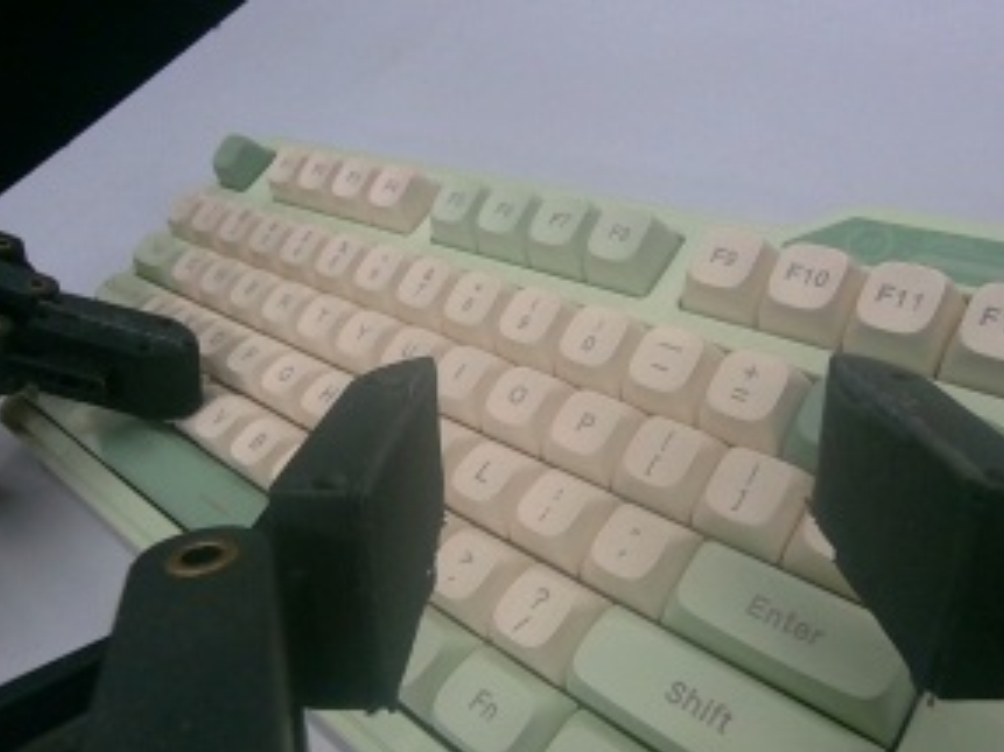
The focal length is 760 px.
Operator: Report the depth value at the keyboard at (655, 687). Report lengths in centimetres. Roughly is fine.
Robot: 12
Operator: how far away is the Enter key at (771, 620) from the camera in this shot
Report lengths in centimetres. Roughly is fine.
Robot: 12
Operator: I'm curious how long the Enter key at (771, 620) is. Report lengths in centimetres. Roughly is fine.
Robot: 4
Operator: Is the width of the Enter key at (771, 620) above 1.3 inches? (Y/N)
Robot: N
